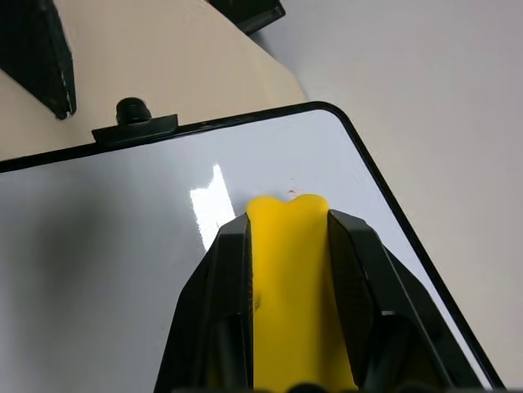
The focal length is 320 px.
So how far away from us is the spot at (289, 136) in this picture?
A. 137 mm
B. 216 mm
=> A
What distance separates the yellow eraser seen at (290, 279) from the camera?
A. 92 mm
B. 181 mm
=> A
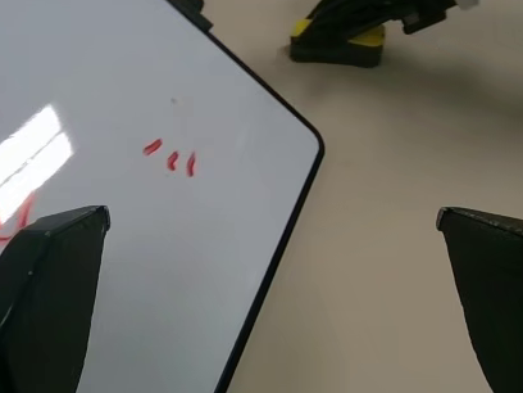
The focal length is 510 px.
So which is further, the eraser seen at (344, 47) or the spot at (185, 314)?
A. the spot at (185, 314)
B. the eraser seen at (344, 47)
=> B
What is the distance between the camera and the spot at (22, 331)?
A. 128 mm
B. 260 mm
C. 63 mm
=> C
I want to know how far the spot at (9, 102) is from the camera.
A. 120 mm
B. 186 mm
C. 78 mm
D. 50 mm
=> B
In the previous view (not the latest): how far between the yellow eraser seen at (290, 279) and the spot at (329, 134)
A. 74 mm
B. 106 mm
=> A
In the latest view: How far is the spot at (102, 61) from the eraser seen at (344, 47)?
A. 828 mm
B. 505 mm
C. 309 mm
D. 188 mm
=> D
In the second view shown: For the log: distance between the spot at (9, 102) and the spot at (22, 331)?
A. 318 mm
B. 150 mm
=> B
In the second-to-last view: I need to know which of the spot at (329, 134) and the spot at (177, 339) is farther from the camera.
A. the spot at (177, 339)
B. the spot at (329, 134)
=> B
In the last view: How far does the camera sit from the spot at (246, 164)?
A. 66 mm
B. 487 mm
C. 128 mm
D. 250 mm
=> D
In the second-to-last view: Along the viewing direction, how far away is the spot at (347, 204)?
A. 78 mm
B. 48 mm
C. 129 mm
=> C
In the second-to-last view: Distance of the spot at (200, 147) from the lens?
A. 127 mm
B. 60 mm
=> A
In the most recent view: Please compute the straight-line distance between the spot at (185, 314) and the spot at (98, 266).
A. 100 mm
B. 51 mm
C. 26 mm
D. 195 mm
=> A
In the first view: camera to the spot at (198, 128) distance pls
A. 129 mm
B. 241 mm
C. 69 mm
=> A
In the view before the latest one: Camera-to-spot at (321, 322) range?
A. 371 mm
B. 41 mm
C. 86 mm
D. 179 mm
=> C
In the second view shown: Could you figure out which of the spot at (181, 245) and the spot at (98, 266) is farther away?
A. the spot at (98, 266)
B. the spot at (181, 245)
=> B
